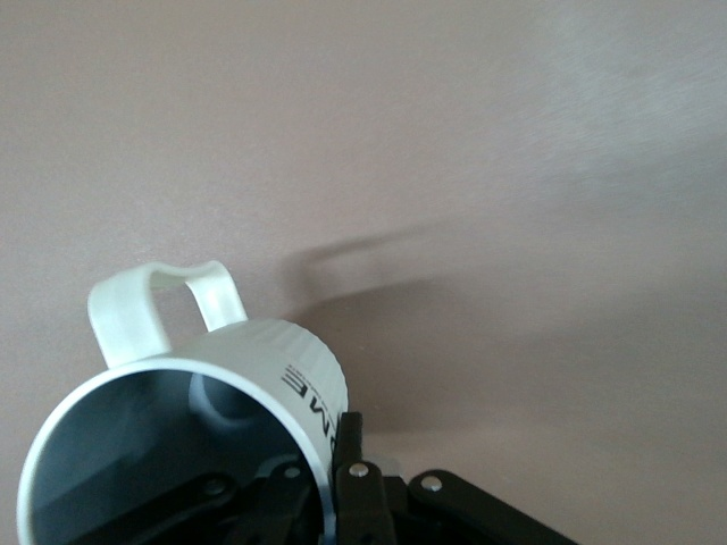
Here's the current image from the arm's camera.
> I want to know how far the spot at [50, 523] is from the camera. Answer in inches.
4.5
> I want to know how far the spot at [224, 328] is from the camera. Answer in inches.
6.6
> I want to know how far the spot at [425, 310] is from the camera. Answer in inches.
8.6
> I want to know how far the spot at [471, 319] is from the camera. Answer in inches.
8.5
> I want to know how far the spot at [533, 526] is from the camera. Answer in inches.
3.7
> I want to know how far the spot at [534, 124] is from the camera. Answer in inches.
7.9
